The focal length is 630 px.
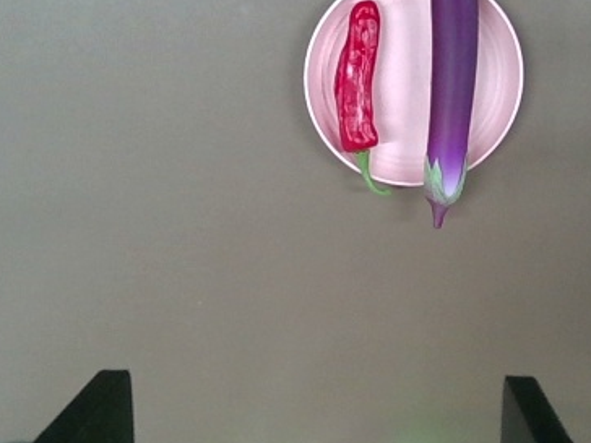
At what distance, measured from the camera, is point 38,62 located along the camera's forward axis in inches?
24.67

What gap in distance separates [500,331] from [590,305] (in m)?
0.10

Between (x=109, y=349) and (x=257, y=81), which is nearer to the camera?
(x=257, y=81)

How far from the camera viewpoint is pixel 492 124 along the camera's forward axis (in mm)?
566

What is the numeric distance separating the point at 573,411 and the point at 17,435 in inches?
25.54

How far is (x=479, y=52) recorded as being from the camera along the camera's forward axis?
55.4cm

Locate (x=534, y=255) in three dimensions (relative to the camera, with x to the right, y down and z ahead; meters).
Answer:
(0.245, 0.035, 0.626)

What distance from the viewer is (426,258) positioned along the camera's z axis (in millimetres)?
644

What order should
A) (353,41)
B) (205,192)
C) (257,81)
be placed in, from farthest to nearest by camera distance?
1. (205,192)
2. (257,81)
3. (353,41)

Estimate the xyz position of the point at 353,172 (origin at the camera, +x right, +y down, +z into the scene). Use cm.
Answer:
(5.8, -4.9, 62.3)

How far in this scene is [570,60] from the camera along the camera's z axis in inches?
21.78

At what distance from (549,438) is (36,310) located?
27.52 inches

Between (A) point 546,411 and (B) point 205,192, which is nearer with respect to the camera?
(A) point 546,411

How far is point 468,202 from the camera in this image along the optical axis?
0.62m

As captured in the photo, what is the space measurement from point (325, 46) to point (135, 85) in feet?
0.63

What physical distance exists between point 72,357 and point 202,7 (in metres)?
0.42

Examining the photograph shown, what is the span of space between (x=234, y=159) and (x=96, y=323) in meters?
0.25

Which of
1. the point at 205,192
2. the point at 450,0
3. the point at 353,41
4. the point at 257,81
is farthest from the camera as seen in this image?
the point at 205,192

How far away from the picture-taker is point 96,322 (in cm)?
72.6

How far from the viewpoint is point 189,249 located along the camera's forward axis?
67.7 centimetres

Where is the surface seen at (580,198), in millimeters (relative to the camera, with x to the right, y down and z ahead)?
(282, -22, 599)

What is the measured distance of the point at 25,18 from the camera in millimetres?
613
